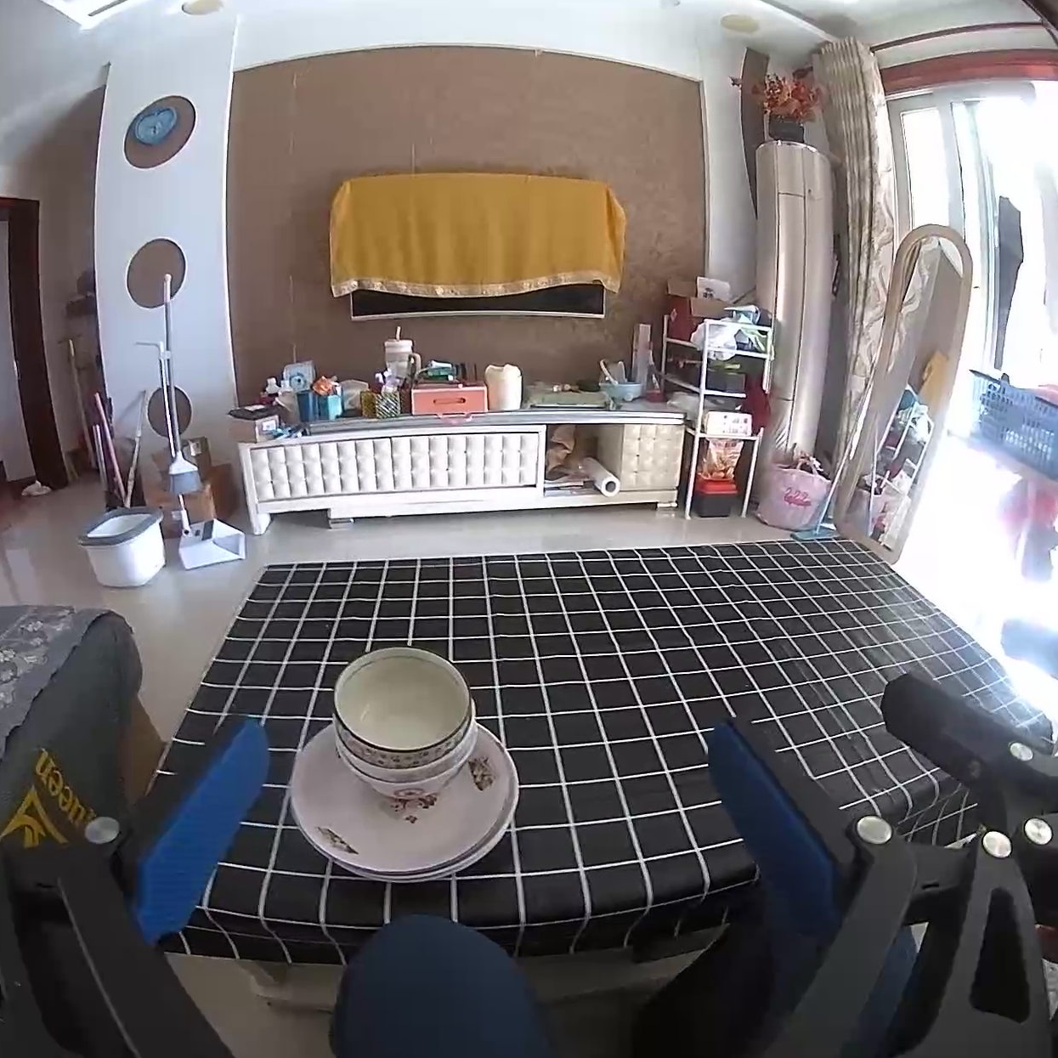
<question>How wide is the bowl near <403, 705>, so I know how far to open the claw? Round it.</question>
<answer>0.10 meters wide.</answer>
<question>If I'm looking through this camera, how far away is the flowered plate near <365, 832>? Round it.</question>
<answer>That's 0.36 meters.</answer>
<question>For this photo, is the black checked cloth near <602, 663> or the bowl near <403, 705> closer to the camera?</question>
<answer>That's the bowl.</answer>
